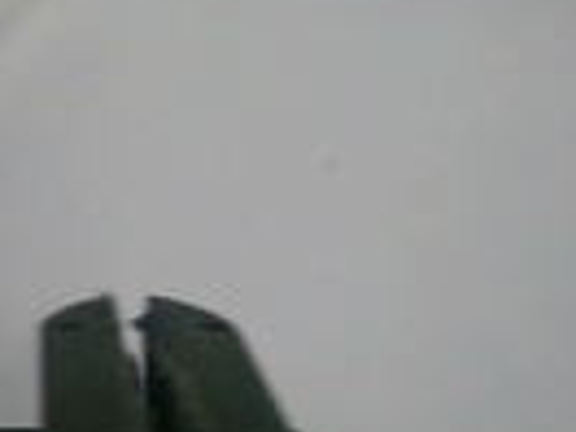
the spot at pixel x=351, y=85 further than 100 millimetres from cam
Yes or no? -> Yes.
The spot at pixel x=399, y=250 or the spot at pixel x=106, y=386, which one's closer? Reply in plain English. -> The spot at pixel x=106, y=386, it seems.
Depth estimate for the spot at pixel x=106, y=316, please. Roughly is fine. Reply in plain English. -> Somewhere near 100 millimetres.
From the camera, how far is the spot at pixel x=141, y=41? Roughly is fine. Reply in plain English. -> Looks like 179 millimetres.
Range to the spot at pixel x=246, y=355? Roughly is fine. Reply in plain English. -> It's about 95 millimetres away.
The spot at pixel x=32, y=303 is how far from the camera? Roughly is fine. Reply in plain English. -> I'd estimate 143 millimetres.
